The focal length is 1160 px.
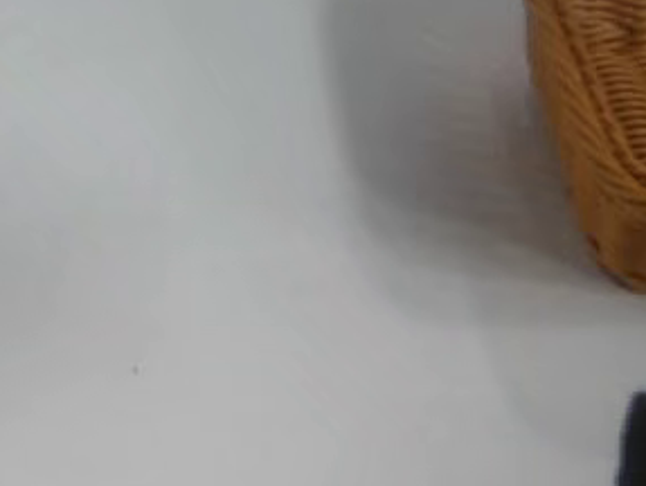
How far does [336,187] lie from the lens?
49.6 centimetres

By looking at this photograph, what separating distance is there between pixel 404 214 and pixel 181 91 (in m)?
0.118

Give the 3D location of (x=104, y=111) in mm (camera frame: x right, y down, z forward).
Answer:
(-96, -58, 510)

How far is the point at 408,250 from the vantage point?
1.566ft

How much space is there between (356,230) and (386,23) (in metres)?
0.131

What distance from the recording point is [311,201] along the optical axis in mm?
489

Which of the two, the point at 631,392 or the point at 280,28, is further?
the point at 280,28

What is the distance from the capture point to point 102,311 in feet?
1.457

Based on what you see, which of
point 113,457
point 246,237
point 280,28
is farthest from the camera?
point 280,28

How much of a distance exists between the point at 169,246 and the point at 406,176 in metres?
0.108

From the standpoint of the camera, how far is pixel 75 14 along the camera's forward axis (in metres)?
0.547

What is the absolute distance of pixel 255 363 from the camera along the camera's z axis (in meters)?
0.437

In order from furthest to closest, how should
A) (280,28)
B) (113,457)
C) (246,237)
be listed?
(280,28)
(246,237)
(113,457)

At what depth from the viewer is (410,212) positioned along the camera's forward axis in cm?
49.0

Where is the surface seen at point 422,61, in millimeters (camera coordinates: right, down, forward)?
(46, -85, 549)

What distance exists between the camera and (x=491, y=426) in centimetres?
43.2

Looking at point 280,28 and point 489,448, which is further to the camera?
point 280,28

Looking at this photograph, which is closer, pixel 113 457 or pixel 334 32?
pixel 113 457

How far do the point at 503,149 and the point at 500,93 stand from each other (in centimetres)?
3.6

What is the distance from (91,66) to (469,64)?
17.6 cm

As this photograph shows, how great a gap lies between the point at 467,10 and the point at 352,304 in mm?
191

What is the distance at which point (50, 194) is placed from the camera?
47.7 centimetres

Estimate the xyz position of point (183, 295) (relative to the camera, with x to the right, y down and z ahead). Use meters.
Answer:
(-0.055, 0.021, 0.452)
